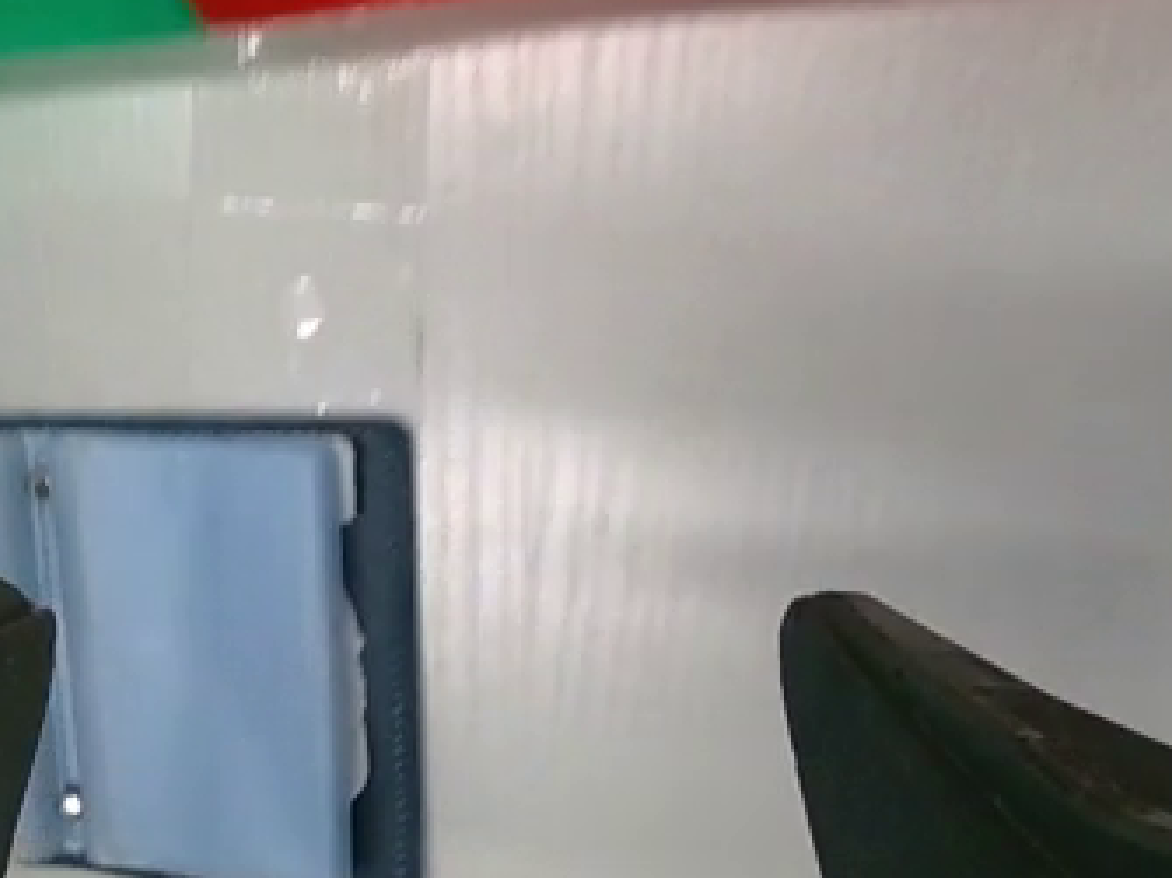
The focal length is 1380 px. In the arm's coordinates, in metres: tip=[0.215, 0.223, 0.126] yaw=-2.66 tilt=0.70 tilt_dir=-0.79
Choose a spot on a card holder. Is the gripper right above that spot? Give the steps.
Card holder: at (225, 564)
Spot straight below the gripper: (574, 421)
Error right in the image ≈ -0.070 m
Error up in the image ≈ -0.032 m
Image right, in the arm's axes = (cos(yaw), sin(yaw)) = (cos(-2.66), sin(-2.66)) = (-0.886, -0.463)
Image up, in the arm's axes = (-sin(yaw), cos(yaw)) = (0.463, -0.886)
Move = error right × image right + error up × image up = -0.070 × (-0.886, -0.463) + (-0.032) × (0.463, -0.886) = (0.047, 0.061) m
Goal = tip + move = (0.215, 0.223) + (0.047, 0.061) = (0.262, 0.284) m
Length of the move = √(0.047² + 0.061²) = 0.077 m
Lined up (within 0.02 m)? 0.077 ≥ 0.02, so no
